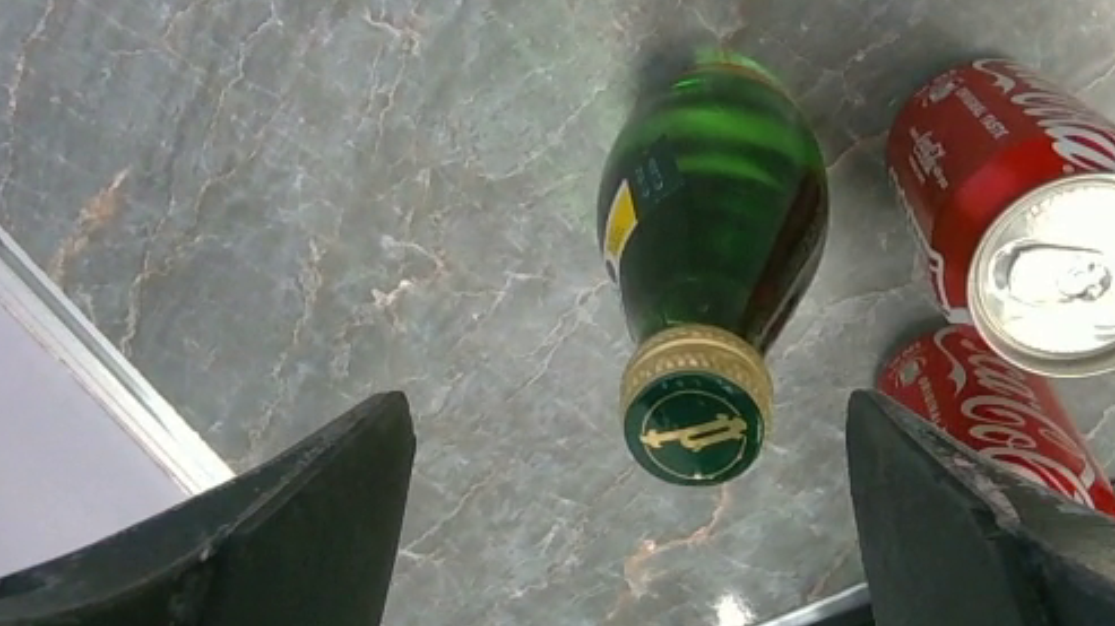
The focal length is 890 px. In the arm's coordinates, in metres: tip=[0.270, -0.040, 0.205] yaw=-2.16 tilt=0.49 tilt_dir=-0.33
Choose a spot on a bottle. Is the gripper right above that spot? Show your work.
Bottle: pixel (709, 231)
Where the gripper would land: (631, 372)
Gap right in the picture ~ 0.011 m
Gap up in the picture ~ 0.009 m
Picture right, in the arm's axes = (cos(yaw), sin(yaw)) = (cos(-2.16), sin(-2.16)) = (-0.556, -0.831)
Picture up, in the arm's axes = (-sin(yaw), cos(yaw)) = (0.831, -0.556)
Move = gap right * picture right + gap up * picture up = 0.011 * (-0.556, -0.831) + 0.009 * (0.831, -0.556) = (0.001, -0.014) m
Goal = tip + move = (0.270, -0.040) + (0.001, -0.014) = (0.271, -0.054) m
Distance to move = sqrt(0.001**2 + (-0.014)**2) = 0.014 m
Lined up (within 0.02 m)? 0.014 < 0.02, so yes
